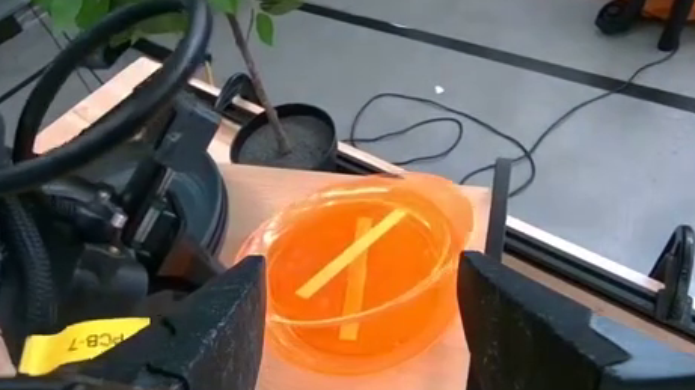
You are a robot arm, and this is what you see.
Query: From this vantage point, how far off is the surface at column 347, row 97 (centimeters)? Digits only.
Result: 215.0
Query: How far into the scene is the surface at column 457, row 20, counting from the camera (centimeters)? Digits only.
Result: 236.1
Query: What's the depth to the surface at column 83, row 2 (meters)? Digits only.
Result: 0.304
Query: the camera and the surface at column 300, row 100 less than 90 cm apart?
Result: No.
